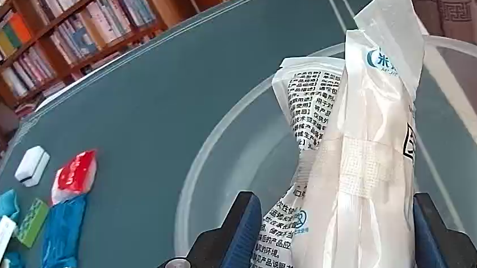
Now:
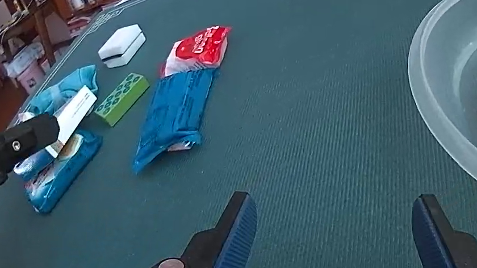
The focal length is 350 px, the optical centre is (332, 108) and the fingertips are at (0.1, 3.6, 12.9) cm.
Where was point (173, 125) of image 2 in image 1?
[54, 255]
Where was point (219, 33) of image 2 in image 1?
[87, 158]
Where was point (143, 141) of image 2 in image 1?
[42, 267]
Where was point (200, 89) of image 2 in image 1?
[74, 217]
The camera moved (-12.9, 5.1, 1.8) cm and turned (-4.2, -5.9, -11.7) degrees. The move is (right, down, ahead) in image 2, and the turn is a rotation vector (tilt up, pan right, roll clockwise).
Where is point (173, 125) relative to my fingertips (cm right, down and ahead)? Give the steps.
Same point in image 1: (54, 255)
Lens distortion: too large to triangulate
Estimated depth: about 23.0 cm
Right of the camera: about -11.3 cm
Down from the camera: about 1.2 cm
From the fingertips = (right, down, depth) - fingertips = (-11.3, 1.2, 23.0) - (0.1, 3.6, 12.9) = (-11.4, -2.4, 10.1) cm
Between the fingers? no
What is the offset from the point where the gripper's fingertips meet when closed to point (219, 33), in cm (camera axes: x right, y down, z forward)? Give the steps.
Same point in image 1: (87, 158)
Lens distortion: too large to triangulate
Estimated depth: about 31.1 cm
Right of the camera: about -10.6 cm
Down from the camera: about -7.0 cm
From the fingertips = (right, down, depth) - fingertips = (-10.6, -7.0, 31.1) - (0.1, 3.6, 12.9) = (-10.7, -10.6, 18.2) cm
Between the fingers? no
